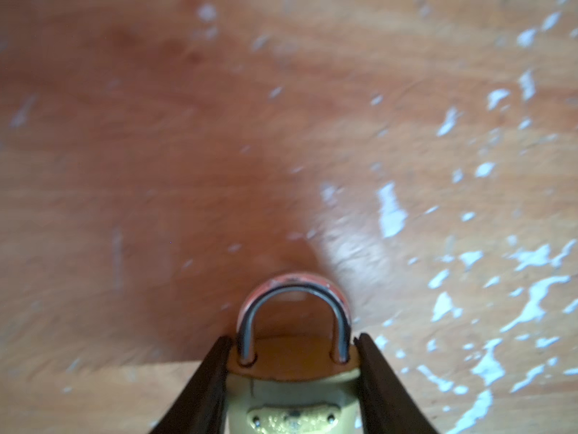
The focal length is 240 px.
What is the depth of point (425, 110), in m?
0.078
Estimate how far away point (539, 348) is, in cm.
13.1
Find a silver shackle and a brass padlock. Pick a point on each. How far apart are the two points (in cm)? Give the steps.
Silver shackle: pixel (303, 282), depth: about 7.9 cm
Brass padlock: pixel (291, 383), depth: about 7.5 cm
Gap in the image plane: about 2.8 cm
Depth gap = 7.9 - 7.5 = 0.4 cm
Distance = sqrt(gap in the image plane^2 + depth gap^2) = sqrt(2.8^2 + 0.4^2) = 2.8 cm
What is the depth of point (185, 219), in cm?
7.7
